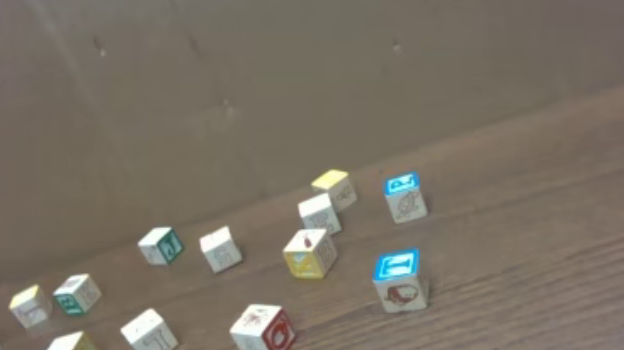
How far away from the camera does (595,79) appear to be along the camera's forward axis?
22.79 inches

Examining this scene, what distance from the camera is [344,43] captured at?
58.0 cm

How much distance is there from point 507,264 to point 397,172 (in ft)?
0.714

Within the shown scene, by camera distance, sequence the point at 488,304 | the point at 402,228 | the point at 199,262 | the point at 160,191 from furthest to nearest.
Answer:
the point at 160,191, the point at 199,262, the point at 402,228, the point at 488,304

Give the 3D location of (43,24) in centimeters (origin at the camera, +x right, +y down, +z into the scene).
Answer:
(-28.5, -15.9, 59.5)

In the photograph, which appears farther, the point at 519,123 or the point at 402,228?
the point at 519,123

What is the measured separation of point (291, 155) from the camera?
636 mm

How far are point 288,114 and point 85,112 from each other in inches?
9.16

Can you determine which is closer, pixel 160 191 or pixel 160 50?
pixel 160 50

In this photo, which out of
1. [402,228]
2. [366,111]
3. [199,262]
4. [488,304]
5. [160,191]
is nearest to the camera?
[488,304]

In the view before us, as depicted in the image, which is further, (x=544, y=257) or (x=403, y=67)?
(x=403, y=67)

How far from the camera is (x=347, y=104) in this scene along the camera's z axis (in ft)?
1.989

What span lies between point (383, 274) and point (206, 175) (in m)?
0.338

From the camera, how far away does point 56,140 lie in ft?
2.141

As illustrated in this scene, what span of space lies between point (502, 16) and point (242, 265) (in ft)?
1.162

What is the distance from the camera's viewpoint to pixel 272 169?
644mm

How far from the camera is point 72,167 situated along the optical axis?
2.187ft

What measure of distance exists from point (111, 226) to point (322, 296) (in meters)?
0.377

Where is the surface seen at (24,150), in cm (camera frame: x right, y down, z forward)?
(-34.6, -2.9, 66.3)

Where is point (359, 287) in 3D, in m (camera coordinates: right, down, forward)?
(0.037, 0.088, 0.422)

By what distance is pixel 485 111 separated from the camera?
599mm

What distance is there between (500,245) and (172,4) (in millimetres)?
399

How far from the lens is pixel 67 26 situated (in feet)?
1.947
